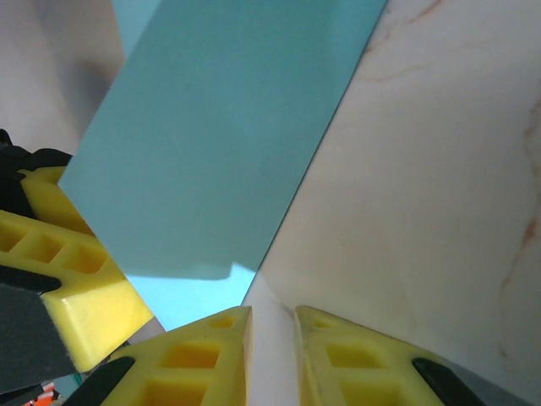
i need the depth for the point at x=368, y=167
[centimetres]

6.2

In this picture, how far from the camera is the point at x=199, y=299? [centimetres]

10.6

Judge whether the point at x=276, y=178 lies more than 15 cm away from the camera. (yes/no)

No.

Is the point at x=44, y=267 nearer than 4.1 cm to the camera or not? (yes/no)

No.

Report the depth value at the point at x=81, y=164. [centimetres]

8.8

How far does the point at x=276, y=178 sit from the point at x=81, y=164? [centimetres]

5.3

